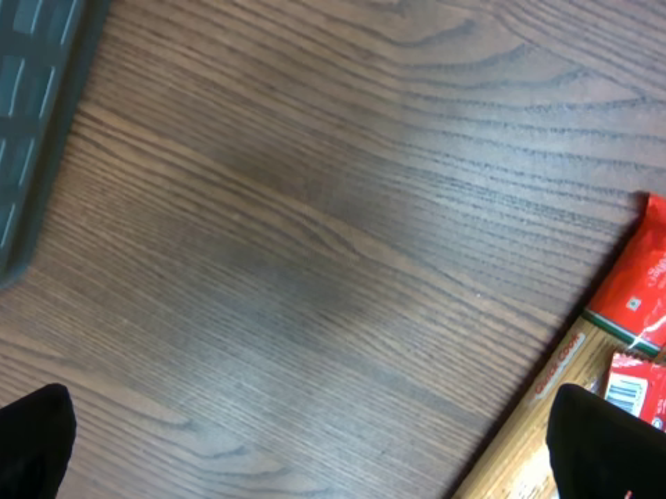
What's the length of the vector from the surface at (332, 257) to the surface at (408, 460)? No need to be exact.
139 millimeters
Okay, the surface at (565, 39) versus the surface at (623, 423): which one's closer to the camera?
The surface at (623, 423)
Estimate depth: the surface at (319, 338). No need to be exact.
274 millimeters
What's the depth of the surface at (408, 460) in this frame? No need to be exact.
285 millimeters
